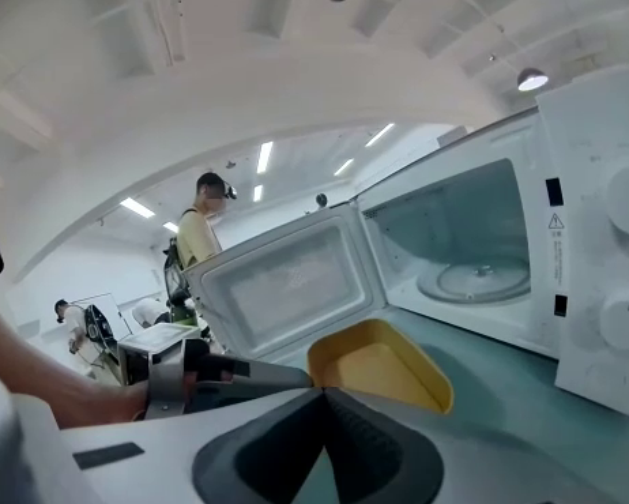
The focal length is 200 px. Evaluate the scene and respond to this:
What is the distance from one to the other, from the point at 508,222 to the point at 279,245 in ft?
1.544

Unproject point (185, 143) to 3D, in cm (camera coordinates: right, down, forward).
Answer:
(-124.8, -109.2, 178.5)

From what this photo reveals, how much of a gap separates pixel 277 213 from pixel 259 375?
18.394ft

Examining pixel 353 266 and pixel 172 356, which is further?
pixel 353 266

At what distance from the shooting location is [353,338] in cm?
25.8

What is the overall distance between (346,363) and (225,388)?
0.163 metres

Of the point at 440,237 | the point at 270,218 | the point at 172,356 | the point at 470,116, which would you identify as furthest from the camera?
the point at 270,218

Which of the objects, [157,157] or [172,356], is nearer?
[172,356]

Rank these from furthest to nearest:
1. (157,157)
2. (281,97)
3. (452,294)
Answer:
(281,97)
(157,157)
(452,294)

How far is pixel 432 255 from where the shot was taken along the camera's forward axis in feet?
1.519

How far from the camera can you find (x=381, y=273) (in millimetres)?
409

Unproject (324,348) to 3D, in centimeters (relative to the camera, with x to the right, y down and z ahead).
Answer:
(1.3, 12.6, 25.0)

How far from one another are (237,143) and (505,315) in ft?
7.814

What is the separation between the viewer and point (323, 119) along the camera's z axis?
224.3 centimetres

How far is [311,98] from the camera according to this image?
2.197 m

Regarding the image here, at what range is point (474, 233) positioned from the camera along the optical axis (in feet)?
1.371

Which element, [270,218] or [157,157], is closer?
[157,157]

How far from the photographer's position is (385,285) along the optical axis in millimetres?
411

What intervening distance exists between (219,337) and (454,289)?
0.440m

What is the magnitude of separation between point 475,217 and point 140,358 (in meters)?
0.618

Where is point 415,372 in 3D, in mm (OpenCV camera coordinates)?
(108, 125, 179)

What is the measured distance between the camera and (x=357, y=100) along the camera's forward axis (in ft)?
7.865

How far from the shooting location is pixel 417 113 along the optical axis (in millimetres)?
2757
